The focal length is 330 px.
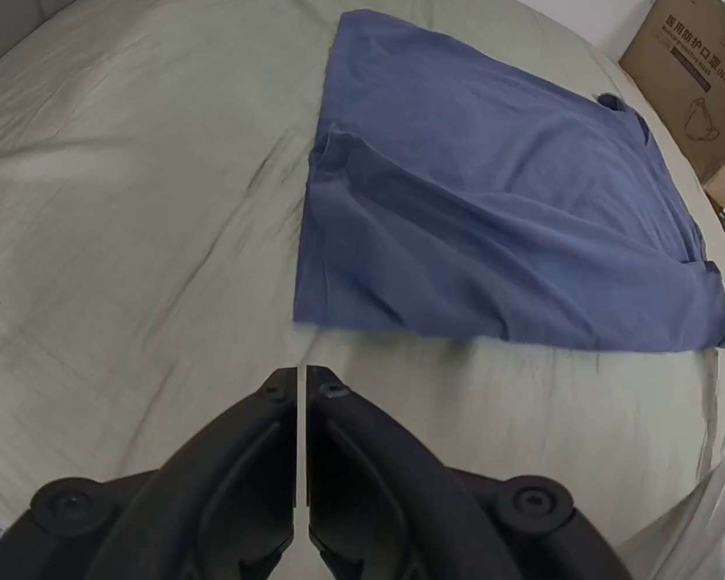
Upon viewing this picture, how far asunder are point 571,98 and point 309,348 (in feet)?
1.590

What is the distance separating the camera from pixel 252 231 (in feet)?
0.587

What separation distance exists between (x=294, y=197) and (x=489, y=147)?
19.2 cm

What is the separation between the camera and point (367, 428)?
0.077 m

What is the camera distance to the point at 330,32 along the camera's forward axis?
0.288 metres

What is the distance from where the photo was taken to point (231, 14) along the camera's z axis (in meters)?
0.266

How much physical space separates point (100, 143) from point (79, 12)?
13.68 inches

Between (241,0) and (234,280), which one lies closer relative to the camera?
(234,280)

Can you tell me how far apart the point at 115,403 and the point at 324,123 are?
9.05 inches

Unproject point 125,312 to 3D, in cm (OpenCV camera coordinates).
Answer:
(-12.0, 1.6, 14.0)

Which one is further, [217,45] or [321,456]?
[217,45]

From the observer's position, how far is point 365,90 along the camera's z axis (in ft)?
0.837

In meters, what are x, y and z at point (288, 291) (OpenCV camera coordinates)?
(-0.039, 0.001, 0.173)

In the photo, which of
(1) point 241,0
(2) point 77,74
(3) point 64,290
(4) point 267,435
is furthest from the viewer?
(1) point 241,0

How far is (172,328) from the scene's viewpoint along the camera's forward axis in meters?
0.146

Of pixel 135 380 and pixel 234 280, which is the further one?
pixel 234 280

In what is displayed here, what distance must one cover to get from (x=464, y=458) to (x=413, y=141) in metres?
0.223

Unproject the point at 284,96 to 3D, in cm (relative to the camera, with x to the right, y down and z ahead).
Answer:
(-5.9, -15.5, 22.8)

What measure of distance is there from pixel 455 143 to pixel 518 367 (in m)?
0.185

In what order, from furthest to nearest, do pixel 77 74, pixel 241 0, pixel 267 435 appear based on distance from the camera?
1. pixel 241 0
2. pixel 77 74
3. pixel 267 435

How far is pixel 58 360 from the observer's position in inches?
4.67

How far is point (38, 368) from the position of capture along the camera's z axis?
0.368ft

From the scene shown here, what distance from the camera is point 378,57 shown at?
28.3 centimetres
